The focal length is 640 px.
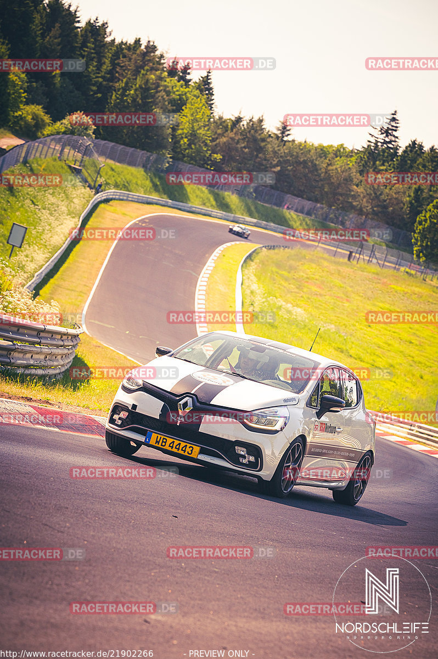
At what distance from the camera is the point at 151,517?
17.3 ft

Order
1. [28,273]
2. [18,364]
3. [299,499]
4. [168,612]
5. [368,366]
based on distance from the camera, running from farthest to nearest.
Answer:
[368,366] → [28,273] → [18,364] → [299,499] → [168,612]

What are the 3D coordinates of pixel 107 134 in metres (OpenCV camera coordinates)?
(-12.94, -22.72, 74.75)

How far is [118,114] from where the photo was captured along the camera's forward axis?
76375mm

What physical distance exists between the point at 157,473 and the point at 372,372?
1145 inches

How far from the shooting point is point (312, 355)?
364 inches

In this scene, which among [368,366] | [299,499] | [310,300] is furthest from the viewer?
[310,300]

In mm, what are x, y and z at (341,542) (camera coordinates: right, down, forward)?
(1214, 2115, 6383)

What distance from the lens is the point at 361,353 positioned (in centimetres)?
3650

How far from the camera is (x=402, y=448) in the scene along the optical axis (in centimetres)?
2100

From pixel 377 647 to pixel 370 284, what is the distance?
5037 cm

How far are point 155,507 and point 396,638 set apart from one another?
2232mm

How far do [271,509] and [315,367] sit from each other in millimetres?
2447

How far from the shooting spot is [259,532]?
5.73 metres

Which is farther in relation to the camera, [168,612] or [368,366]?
[368,366]

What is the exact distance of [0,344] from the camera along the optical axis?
33.3ft

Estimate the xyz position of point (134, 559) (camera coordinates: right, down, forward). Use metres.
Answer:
(-0.56, 1.52, 4.23)

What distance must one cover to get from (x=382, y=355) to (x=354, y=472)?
29211 millimetres

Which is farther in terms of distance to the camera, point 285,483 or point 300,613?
point 285,483

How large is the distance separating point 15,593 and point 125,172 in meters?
59.7

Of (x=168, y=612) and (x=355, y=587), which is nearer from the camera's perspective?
(x=168, y=612)

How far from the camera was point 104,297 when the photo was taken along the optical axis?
28.3 metres

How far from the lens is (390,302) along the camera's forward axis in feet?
163
